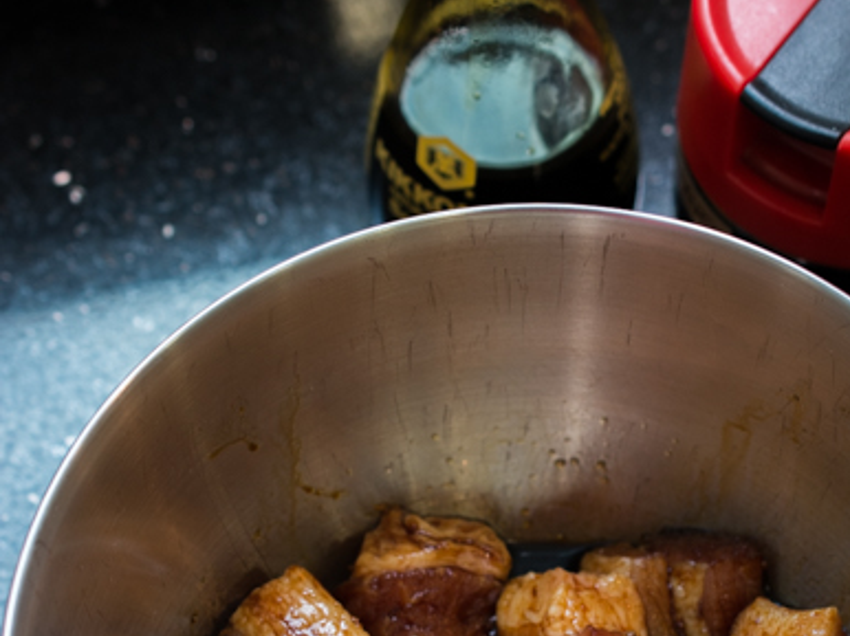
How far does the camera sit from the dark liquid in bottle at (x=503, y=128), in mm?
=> 473 millimeters
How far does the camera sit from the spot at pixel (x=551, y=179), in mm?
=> 478 millimeters
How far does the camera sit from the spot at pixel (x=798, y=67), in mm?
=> 452 millimeters
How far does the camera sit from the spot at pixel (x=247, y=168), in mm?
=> 582 millimeters
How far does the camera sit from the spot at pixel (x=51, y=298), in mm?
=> 561 millimeters
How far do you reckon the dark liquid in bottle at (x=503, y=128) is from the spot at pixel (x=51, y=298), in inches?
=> 6.3 inches
